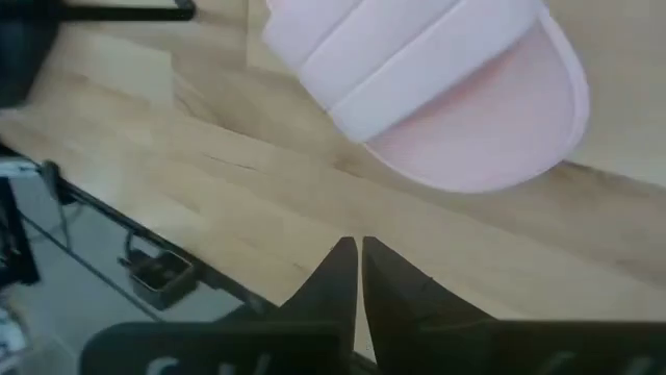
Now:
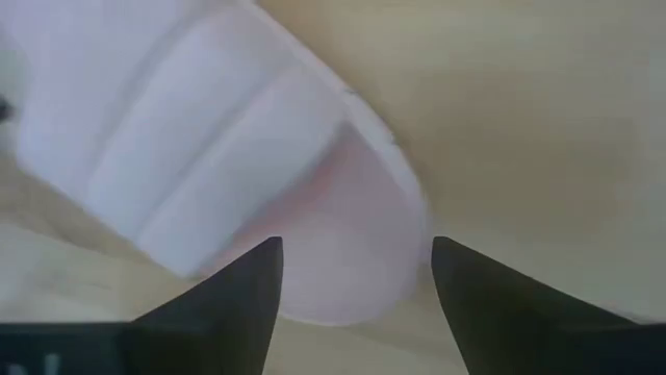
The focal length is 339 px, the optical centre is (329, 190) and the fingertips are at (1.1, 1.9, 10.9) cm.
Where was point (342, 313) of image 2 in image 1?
[465, 180]
